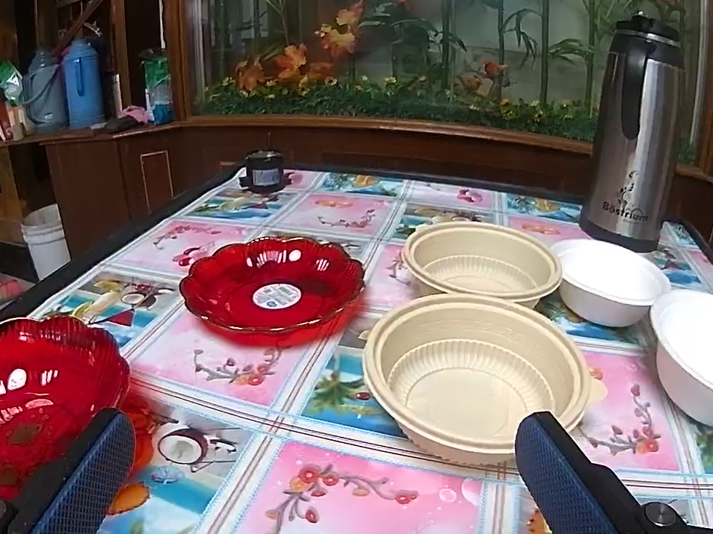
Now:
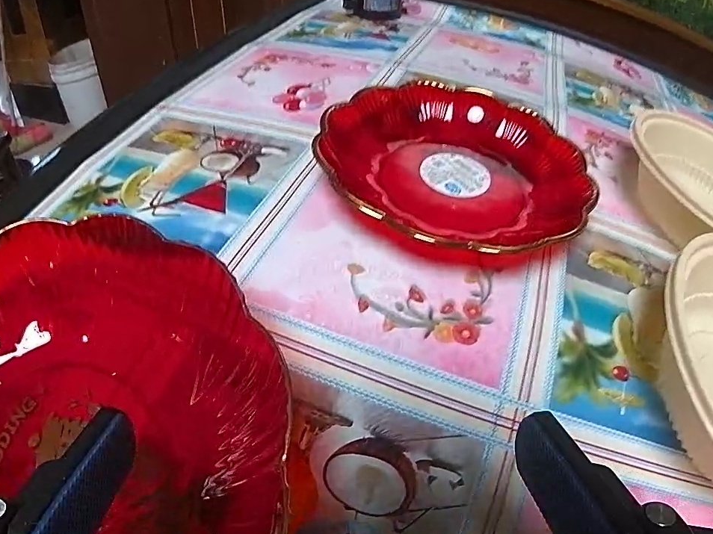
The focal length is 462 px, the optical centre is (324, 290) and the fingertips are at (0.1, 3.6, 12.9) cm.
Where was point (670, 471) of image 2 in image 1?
[394, 450]
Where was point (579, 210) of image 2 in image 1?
[343, 303]
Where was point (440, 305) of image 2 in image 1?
[243, 367]
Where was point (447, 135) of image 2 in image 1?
[280, 272]
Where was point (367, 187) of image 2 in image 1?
[208, 305]
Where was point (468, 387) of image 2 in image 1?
[249, 405]
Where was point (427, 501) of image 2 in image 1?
[212, 458]
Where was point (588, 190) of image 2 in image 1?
[356, 291]
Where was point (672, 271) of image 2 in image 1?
[377, 327]
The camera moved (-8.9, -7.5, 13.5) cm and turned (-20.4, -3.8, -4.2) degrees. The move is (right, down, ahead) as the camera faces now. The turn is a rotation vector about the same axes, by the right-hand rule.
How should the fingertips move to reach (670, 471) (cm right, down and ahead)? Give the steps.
In image 1: (394, 450)
Lens distortion: too large to triangulate
Estimated depth ≈ 14.4 cm
Right of the camera ≈ 14.7 cm
Down from the camera ≈ 7.7 cm
From the fingertips = (right, down, depth) - fingertips = (14.7, 7.7, 14.4) - (0.1, 3.6, 12.9) = (14.6, 4.1, 1.5) cm
Between the fingers? no
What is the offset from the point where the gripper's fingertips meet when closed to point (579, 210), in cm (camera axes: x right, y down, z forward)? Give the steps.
In image 1: (343, 303)
Lens distortion: too large to triangulate
Estimated depth ≈ 20.9 cm
Right of the camera ≈ 13.1 cm
Down from the camera ≈ -4.1 cm
From the fingertips = (right, down, depth) - fingertips = (13.1, -4.1, 20.9) - (0.1, 3.6, 12.9) = (13.0, -7.7, 8.0) cm
Between the fingers? no
